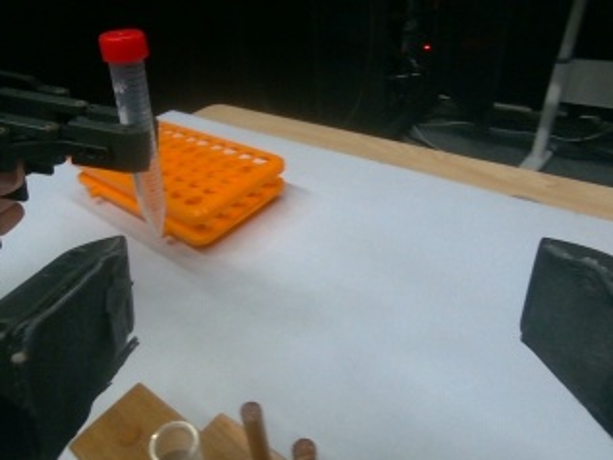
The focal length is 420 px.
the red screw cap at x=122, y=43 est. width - 0.8in
